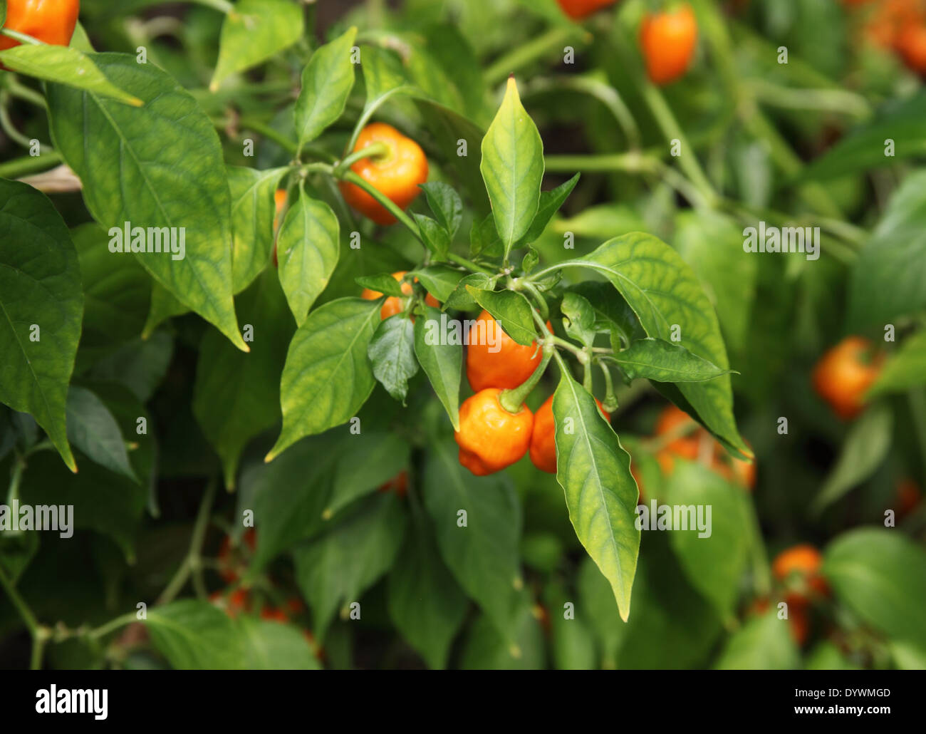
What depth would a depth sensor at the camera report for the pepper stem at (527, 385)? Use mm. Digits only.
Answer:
350
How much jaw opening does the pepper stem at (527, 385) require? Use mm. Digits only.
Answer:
4
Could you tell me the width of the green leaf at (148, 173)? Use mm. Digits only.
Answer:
45
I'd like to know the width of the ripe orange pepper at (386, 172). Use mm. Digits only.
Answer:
32
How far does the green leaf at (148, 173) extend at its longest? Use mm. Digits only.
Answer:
103
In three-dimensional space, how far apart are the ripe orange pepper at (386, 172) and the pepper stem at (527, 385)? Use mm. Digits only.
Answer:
97
